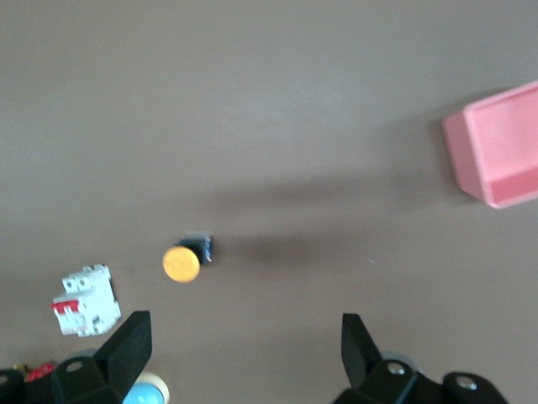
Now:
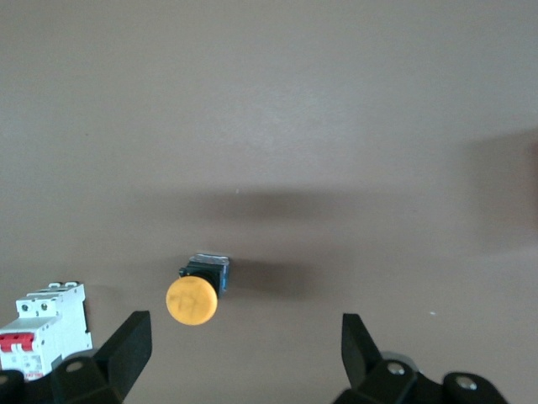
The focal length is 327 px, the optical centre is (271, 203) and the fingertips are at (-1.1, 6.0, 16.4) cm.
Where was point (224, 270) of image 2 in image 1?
[206, 243]
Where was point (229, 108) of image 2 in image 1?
[196, 124]
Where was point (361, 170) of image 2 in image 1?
[301, 158]
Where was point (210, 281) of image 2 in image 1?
[194, 250]
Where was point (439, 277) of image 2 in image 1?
[373, 233]
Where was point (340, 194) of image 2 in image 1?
[288, 178]
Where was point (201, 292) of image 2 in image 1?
[187, 257]
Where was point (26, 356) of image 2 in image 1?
[75, 316]
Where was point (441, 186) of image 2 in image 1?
[365, 163]
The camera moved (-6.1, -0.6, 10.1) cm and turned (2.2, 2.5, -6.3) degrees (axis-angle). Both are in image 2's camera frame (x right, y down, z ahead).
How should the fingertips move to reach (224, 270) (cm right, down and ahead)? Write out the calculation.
Same point in image 1: (206, 243)
Lens distortion: small
Without the rotation = (206, 243) rotated by (-2.2, -2.5, 6.3) degrees = (186, 248)
Shift in x = 186 - 224 = -38 px
Pixels from centre = 186 - 271 = -85 px
Depth = (focal length · move right - pixels from centre · move ahead) / shift = (327 · (-6.1) - (-85) · 10.1) / (-38) = (-1994.7 - (-858.5)) / (-38) = -1136.2 / (-38) = 29.9 cm
Right of the camera = (x - centre x) · depth / focal length = (224 - 271) · 29.9 / 327 = -4.3 cm
Down from the camera = (y - centre y) · depth / focal length = (270 - 203) · 29.9 / 327 = 6.1 cm
From the fingertips = (right, down, depth) - fingertips = (-4.3, 6.1, 29.9) - (-1.1, 6.0, 16.4) = (-3.2, 0.1, 13.5) cm
Between the fingers? no
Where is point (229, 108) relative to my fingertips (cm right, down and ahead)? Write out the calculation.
Same point in image 1: (196, 124)
Lens distortion: small
Without the rotation = (196, 124) rotated by (-2.2, -2.5, 6.3) degrees = (190, 128)
Shift in x = 190 - 229 = -39 px
Pixels from centre = 190 - 271 = -81 px
Depth = (focal length · move right - pixels from centre · move ahead) / shift = (327 · (-6.1) - (-81) · 10.1) / (-39) = (-1994.7 - (-818.1)) / (-39) = -1176.6 / (-39) = 30.2 cm
Right of the camera = (x - centre x) · depth / focal length = (229 - 271) · 30.2 / 327 = -3.9 cm
Down from the camera = (y - centre y) · depth / focal length = (108 - 203) · 30.2 / 327 = -8.8 cm
From the fingertips = (right, down, depth) - fingertips = (-3.9, -8.8, 30.2) - (-1.1, 6.0, 16.4) = (-2.8, -14.8, 13.8) cm
Between the fingers? no
